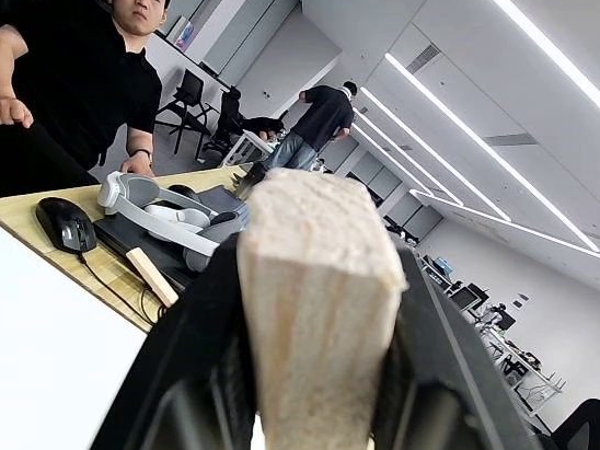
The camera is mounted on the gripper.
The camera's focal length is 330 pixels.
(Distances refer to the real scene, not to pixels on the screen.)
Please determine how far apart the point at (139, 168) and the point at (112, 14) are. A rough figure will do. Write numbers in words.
forty-eight centimetres

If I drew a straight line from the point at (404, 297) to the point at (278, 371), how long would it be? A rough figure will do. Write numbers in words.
three centimetres

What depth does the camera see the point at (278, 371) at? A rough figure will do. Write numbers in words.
six centimetres

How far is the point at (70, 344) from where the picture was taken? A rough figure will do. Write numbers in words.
thirty-eight centimetres

